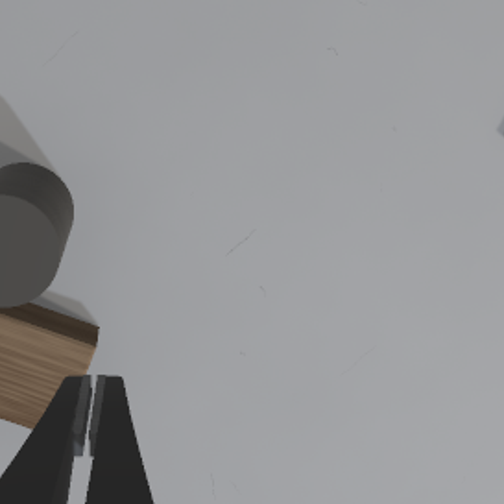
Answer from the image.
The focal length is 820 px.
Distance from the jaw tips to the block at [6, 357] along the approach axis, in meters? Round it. 0.14
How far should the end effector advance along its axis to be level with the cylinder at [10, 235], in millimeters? 108
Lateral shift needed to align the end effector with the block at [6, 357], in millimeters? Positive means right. -43
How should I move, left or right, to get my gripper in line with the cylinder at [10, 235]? left
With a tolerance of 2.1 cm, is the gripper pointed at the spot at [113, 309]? no
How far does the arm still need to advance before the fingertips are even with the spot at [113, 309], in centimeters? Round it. 16
